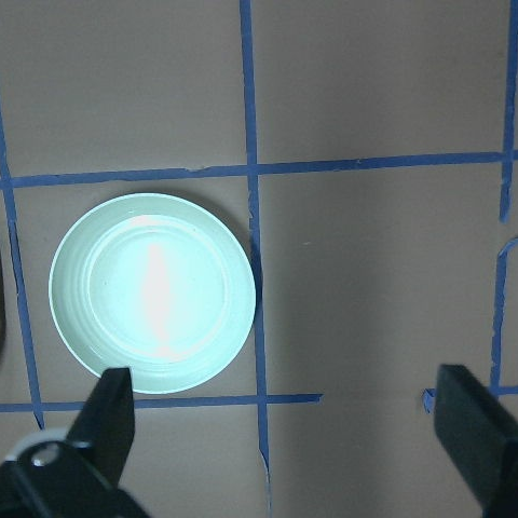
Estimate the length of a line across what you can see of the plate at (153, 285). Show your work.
Physical size: about 19.9 cm
Edge pixels: (56, 252), (248, 332)
Apparent size = sqrt((248 - 56)^2 + (332 - 252)^2) = 208 px
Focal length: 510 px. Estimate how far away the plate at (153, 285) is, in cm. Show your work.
Distance = focal length * physical size / apparent size = 510 * 19.9 / 208 = 48.8 cm
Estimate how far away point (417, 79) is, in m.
0.459
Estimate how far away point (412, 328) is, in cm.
50.8
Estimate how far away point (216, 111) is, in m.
0.470
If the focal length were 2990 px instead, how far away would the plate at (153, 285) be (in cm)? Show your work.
Distance = focal length * physical size / apparent size = 2990 * 19.9 / 208 = 286.1 cm
